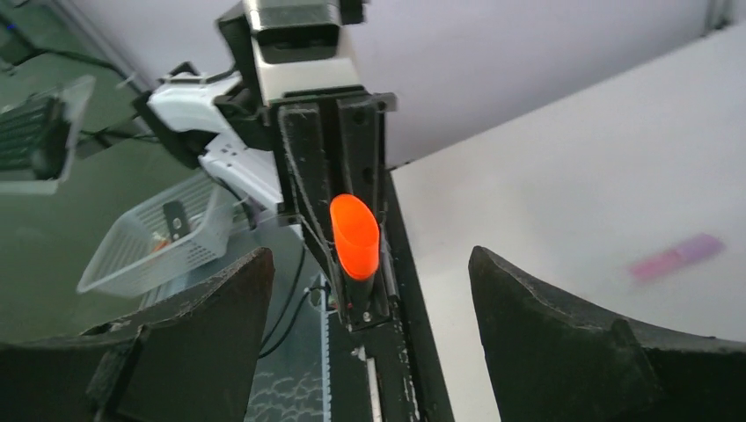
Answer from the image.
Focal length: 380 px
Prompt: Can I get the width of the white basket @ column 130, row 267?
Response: Approximately 14.3 inches

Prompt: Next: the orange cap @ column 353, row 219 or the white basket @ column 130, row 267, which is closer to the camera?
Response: The orange cap

